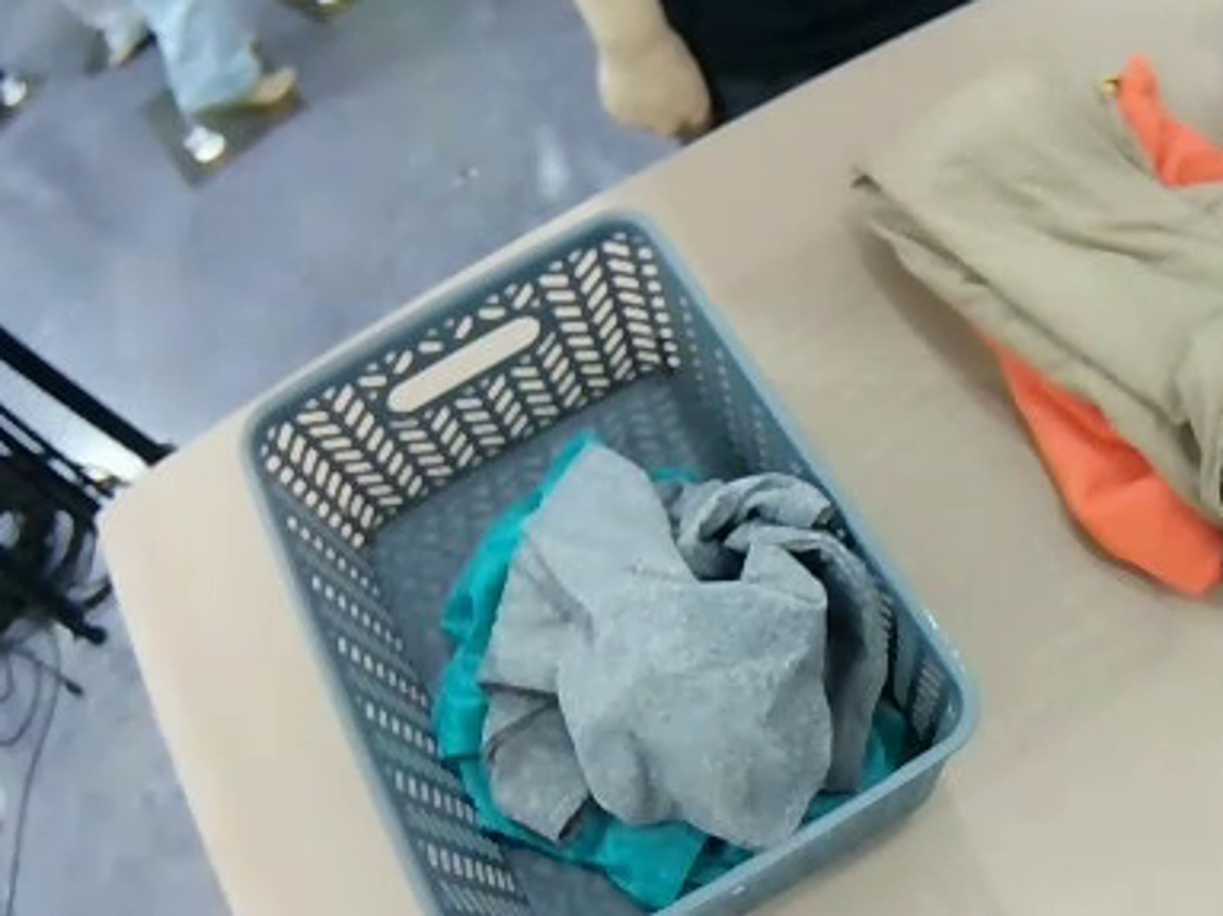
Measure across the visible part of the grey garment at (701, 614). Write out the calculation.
Real size ≈ 14.6 cm
Opposite edges: (641, 821), (737, 493)
Size in pixels = √((737 − 641)² + (821 − 493)²) = 342 px
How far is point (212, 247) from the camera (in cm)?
186.3
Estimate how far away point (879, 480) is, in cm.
59.8
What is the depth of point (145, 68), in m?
2.108
